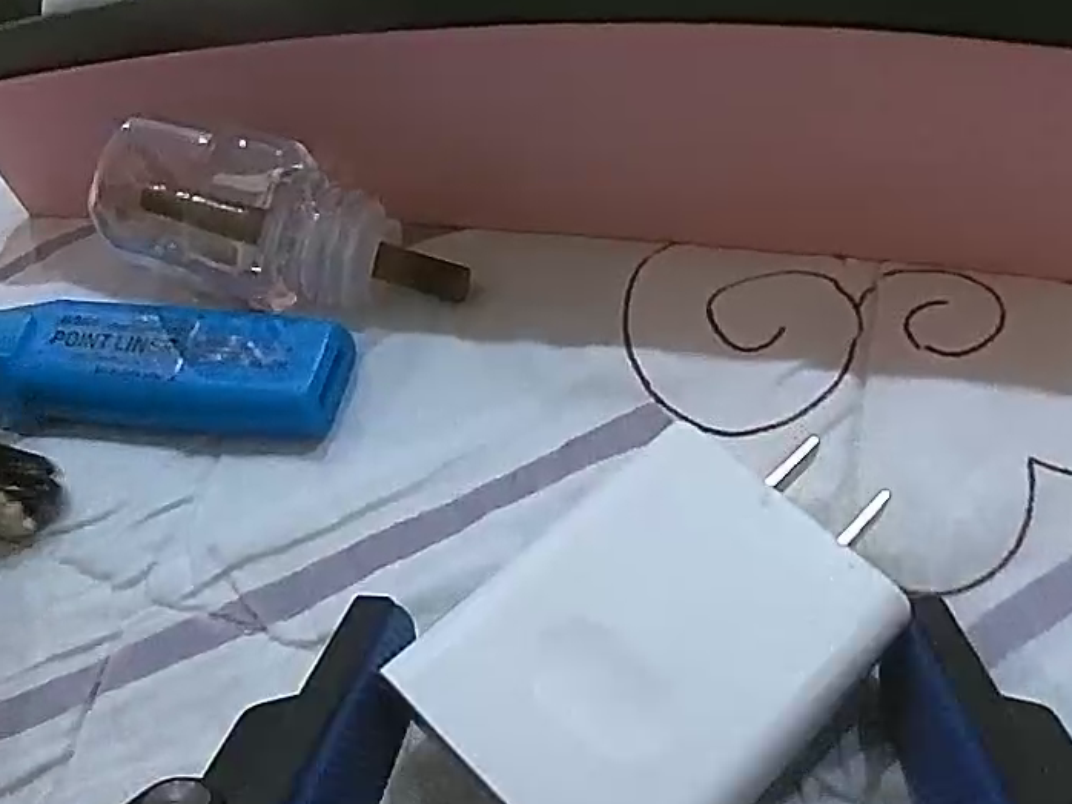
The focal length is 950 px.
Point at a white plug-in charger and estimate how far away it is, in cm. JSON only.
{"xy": [630, 681], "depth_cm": 9.8}
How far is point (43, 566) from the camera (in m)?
0.147
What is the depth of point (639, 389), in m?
0.152
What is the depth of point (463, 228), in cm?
18.4
